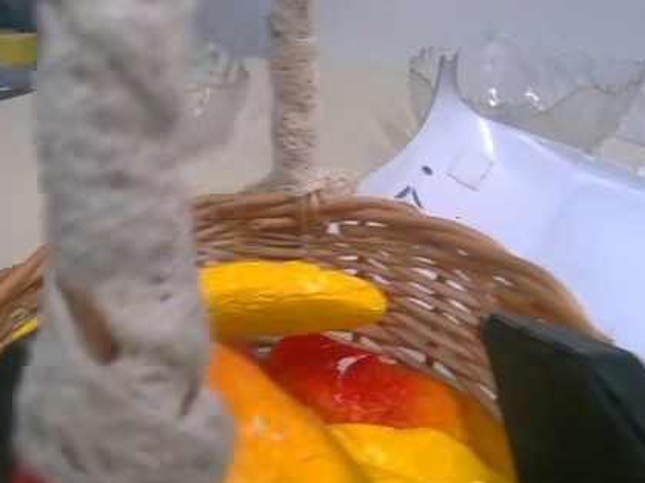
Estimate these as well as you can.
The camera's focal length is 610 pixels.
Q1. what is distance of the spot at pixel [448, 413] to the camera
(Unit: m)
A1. 0.200 m

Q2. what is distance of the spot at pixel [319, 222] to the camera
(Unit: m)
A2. 0.235 m

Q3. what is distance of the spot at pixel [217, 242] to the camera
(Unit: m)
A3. 0.236 m

